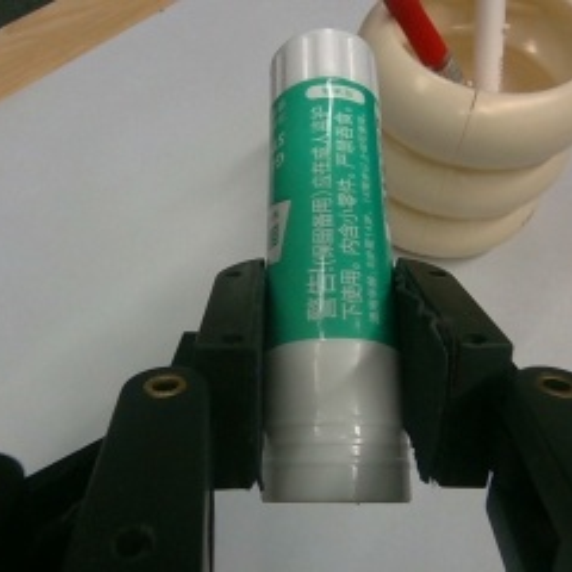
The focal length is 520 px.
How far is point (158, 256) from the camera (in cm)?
26.6
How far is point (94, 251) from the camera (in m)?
0.27
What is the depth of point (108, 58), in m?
0.34
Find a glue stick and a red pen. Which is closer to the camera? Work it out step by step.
Glue stick: at (334, 446), depth ≈ 8.2 cm
Red pen: at (427, 41), depth ≈ 20.9 cm
Comparison: 8.2 < 20.9
Closer to the camera: glue stick
